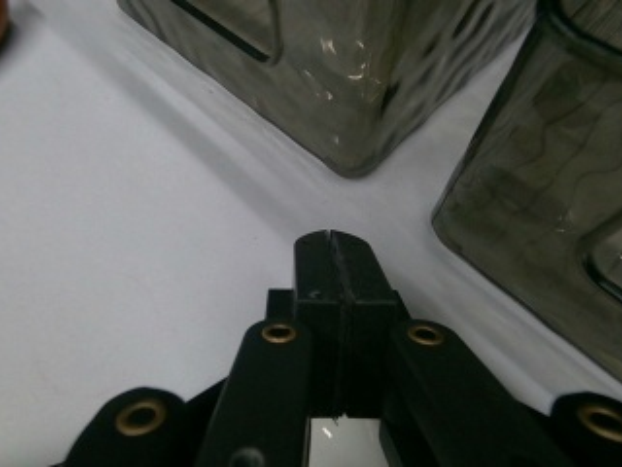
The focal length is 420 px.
(1) I want to know how far the surface at (x=18, y=296) is from the surface at (x=533, y=300). Roughly is fine.
Solution: 16 cm.
(2) For the surface at (x=521, y=261) and the surface at (x=518, y=82), how much farther from the camera is the first? Roughly is fine.
Solution: 3 cm.
(3) Distance of the surface at (x=364, y=427) from the lens? Roughly is fine.
Solution: 10 cm.
(4) Report the depth value at the surface at (x=18, y=296). Roughly is fine.
Solution: 13 cm.
(5) Is the surface at (x=492, y=162) nearer to the point the photo was taken from than the surface at (x=533, y=300)? Answer yes or no.
Solution: Yes.
